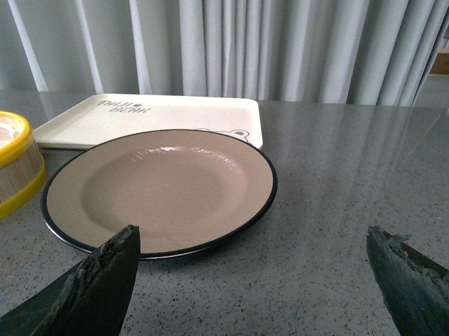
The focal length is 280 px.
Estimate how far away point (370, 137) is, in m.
0.505
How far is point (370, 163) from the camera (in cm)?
41.8
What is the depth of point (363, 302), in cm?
21.5
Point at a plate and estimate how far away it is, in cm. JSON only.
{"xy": [193, 187], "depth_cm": 31.6}
